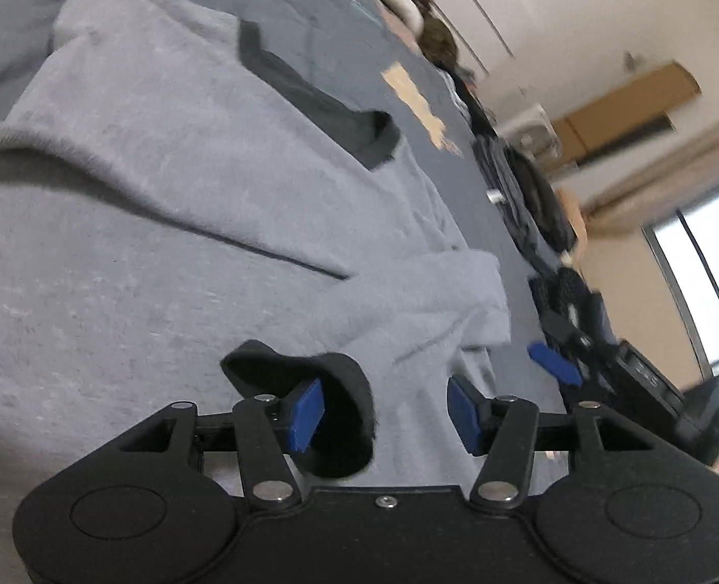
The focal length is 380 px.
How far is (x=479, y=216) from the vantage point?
66.5 centimetres

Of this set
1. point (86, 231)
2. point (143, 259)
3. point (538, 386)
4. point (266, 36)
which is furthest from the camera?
point (538, 386)

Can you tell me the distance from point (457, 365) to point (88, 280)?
0.299m

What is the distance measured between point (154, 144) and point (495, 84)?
6.682 feet

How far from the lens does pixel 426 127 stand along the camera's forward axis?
26.86 inches

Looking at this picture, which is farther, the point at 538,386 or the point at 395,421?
the point at 538,386

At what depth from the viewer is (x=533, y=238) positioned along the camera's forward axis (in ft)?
2.614

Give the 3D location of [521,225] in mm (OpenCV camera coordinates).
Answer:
(362, -150, 800)

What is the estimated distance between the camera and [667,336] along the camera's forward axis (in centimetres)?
131.3

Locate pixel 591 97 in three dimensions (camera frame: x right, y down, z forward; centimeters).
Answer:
(137.8, -117.9, 179.1)

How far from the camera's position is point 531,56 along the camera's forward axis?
1571 mm

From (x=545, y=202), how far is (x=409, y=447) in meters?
0.784

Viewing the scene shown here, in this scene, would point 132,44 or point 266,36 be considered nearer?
point 132,44

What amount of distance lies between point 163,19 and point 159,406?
0.801 ft

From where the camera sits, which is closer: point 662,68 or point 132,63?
point 132,63

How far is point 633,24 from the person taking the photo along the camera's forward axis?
52.35 inches

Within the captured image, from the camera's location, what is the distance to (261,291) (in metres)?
0.203

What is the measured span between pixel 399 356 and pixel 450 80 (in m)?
1.188

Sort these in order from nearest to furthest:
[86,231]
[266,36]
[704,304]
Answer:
[86,231] < [266,36] < [704,304]

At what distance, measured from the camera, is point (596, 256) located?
1634 mm

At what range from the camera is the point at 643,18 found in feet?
4.173

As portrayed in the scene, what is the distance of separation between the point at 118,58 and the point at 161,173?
0.090 m

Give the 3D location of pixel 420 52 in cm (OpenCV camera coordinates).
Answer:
(18.1, -76.6, 104.6)
